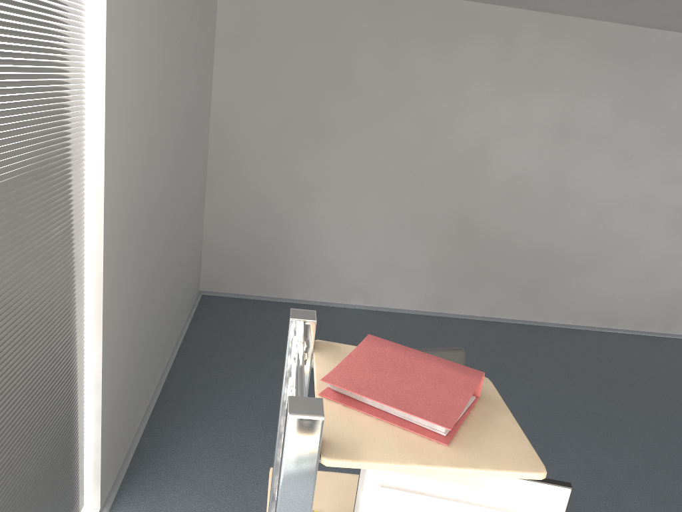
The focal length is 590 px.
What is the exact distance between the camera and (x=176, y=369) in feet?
14.3

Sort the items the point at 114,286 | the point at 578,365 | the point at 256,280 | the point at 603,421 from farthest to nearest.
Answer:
1. the point at 256,280
2. the point at 578,365
3. the point at 603,421
4. the point at 114,286

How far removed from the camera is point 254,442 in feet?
11.9

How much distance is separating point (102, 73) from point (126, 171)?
55 centimetres

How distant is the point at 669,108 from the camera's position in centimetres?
564

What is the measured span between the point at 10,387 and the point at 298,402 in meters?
1.21

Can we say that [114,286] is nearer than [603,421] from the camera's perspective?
Yes

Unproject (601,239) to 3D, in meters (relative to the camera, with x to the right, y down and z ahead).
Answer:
(2.64, -0.17, 5.99)

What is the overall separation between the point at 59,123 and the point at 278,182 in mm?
3540

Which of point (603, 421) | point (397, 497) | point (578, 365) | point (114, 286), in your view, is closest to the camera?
point (397, 497)

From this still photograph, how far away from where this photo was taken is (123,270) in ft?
9.42

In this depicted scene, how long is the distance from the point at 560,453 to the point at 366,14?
3.87 meters

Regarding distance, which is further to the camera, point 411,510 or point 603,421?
point 603,421

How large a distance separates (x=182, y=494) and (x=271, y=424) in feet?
2.74

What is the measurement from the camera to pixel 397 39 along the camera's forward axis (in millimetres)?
5282

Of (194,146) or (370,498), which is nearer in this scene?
(370,498)

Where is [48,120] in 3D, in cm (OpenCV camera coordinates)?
(-98, -45, 197)

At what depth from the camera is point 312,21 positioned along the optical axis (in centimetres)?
519

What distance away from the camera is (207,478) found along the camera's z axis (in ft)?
10.7

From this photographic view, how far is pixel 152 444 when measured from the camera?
349cm

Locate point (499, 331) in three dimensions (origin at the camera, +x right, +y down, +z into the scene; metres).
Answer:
(1.58, 0.75, 5.88)

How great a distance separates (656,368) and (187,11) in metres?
5.02

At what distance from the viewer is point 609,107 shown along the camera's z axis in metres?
5.60
